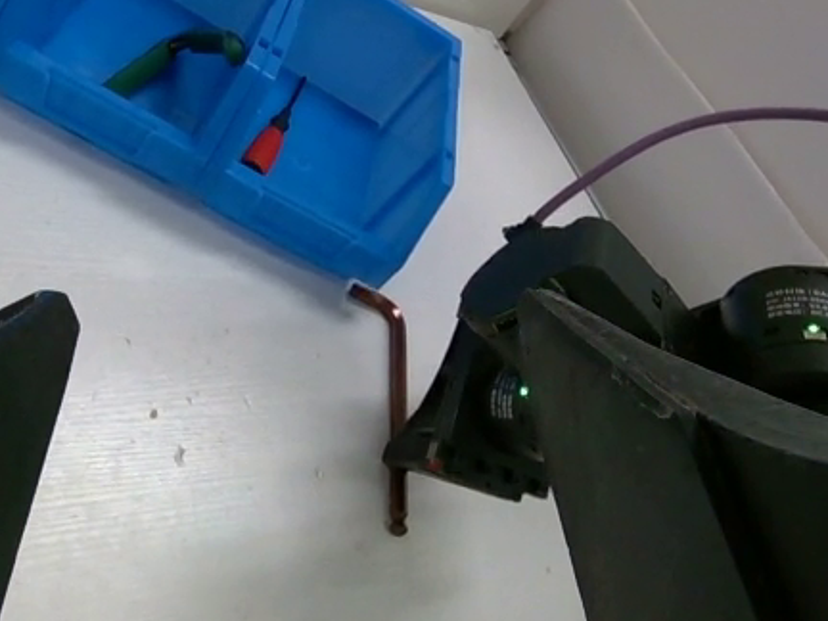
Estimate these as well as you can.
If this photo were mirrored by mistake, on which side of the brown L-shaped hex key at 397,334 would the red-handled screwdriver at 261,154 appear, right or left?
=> Right
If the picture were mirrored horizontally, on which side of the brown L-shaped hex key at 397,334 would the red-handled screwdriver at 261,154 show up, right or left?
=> Right
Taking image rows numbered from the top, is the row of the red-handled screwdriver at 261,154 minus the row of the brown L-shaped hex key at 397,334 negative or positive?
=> Negative
